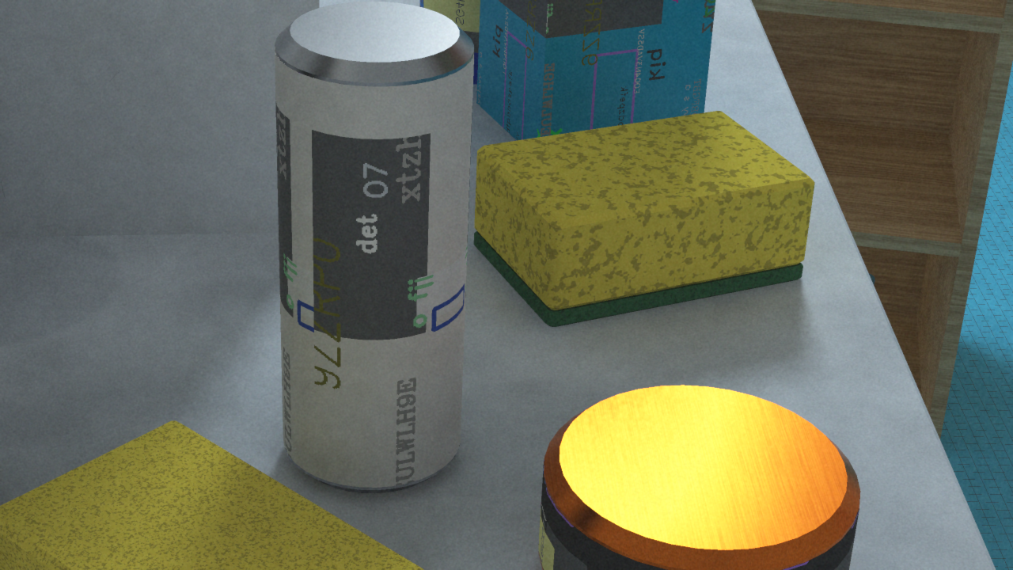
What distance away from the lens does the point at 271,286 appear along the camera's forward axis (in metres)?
0.62

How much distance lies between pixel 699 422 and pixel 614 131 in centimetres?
18.5

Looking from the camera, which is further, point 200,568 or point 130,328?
point 130,328

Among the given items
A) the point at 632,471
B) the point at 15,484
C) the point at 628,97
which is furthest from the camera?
the point at 628,97

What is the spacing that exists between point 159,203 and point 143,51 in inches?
2.33

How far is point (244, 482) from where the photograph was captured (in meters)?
0.47

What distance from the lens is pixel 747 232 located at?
2.038 ft

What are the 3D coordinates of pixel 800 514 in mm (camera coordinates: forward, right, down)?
(458, 76, 59)

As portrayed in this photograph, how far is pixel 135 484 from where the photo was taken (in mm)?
467

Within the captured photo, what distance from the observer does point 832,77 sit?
219.3 cm

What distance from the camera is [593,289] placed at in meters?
0.60

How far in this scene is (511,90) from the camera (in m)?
0.73

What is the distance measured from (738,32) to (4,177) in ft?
1.25

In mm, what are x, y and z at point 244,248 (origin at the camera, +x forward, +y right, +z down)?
(647, -95, -13)

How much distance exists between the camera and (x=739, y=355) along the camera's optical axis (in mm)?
594

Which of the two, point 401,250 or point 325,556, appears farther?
point 401,250

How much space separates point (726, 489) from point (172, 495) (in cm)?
14.5

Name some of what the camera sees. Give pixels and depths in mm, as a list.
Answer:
- can (373, 241): 473 mm
